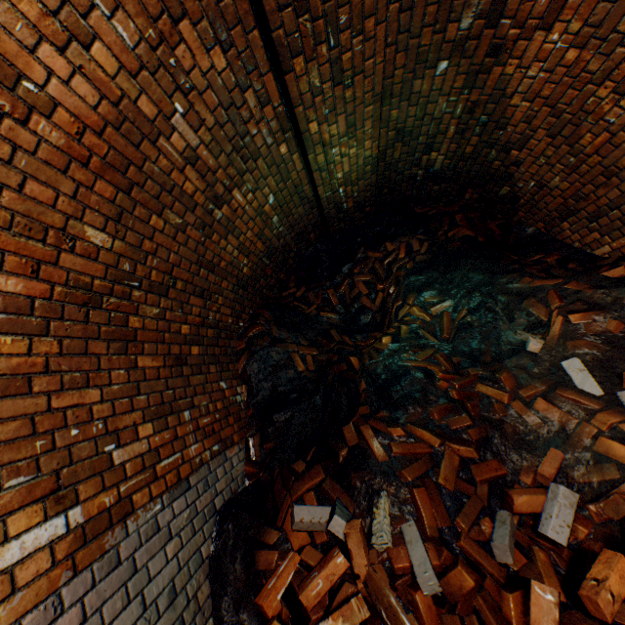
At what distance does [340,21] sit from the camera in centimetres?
208

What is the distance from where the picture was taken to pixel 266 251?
421 cm

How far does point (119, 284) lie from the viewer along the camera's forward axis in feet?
6.75

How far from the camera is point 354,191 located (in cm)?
426

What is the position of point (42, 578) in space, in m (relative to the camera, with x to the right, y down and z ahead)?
(-1.10, 1.09, 1.28)

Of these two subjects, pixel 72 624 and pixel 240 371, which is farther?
pixel 240 371

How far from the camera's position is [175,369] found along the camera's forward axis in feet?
8.50

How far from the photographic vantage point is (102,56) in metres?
1.54

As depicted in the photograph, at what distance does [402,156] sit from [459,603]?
4227 mm

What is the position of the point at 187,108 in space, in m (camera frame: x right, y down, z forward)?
(-0.83, -1.36, 2.08)

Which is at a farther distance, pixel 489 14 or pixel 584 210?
pixel 584 210

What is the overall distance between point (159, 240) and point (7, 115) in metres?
1.09

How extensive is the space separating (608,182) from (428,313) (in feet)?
6.93

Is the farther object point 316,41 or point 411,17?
point 411,17

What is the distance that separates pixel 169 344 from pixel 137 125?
1.55 meters

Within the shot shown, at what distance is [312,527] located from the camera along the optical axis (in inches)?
80.4

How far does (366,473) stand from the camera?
7.04 feet

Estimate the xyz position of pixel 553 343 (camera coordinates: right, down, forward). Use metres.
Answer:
(1.99, 0.25, 2.58)

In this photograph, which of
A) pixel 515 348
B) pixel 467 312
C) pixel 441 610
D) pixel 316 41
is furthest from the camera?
pixel 467 312

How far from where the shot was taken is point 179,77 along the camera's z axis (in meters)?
1.91

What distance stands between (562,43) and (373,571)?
3.82 meters

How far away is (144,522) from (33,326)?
4.12ft

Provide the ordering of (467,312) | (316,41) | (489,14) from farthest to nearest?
(467,312) → (489,14) → (316,41)
